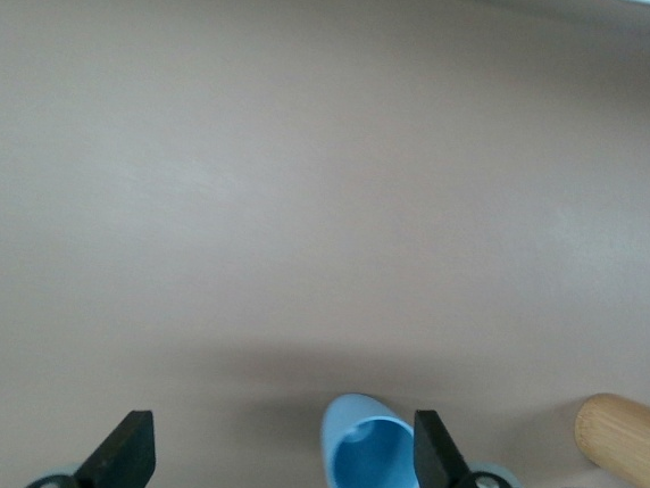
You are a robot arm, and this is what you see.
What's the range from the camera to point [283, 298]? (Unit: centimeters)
It's 44.2 cm away.

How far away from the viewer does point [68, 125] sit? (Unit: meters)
I'd estimate 0.410 m.

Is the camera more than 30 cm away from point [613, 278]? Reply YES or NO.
YES

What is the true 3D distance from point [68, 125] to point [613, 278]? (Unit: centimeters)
Close to 59.1 cm.

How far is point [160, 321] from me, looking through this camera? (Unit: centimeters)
About 42.4 cm from the camera.

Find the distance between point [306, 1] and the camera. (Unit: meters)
I'd estimate 0.442 m.

